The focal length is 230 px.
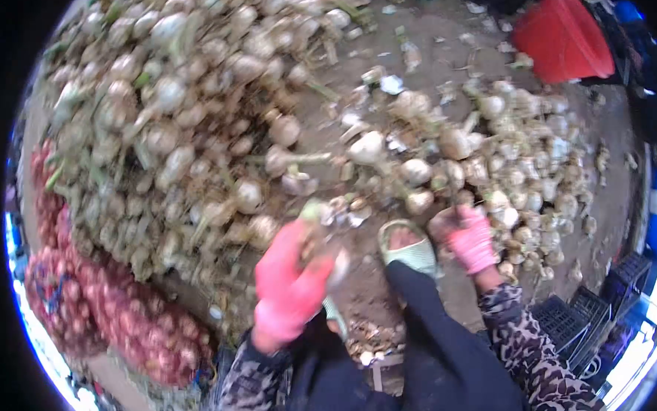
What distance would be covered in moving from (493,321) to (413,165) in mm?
289

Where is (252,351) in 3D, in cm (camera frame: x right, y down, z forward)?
(-8.9, 16.1, 20.6)

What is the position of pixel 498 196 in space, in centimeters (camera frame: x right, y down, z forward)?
(30.8, -1.8, 33.2)

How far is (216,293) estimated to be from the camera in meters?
0.498

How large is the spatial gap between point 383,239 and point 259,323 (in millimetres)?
287

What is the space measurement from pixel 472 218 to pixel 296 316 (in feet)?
0.885

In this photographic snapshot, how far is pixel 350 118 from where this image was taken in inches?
15.70

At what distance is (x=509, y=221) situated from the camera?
34.2 cm

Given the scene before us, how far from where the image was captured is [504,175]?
34.6 centimetres

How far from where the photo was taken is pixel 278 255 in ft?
0.694

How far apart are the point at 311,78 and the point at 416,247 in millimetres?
377

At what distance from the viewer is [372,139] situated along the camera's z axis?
0.372 m

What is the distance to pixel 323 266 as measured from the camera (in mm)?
221

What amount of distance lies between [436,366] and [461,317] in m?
0.447

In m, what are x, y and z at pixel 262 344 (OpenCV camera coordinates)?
(-0.073, 0.146, 0.203)

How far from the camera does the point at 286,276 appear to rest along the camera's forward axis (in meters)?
0.206

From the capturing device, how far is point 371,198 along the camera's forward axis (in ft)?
1.401

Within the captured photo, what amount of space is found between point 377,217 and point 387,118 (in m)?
0.192
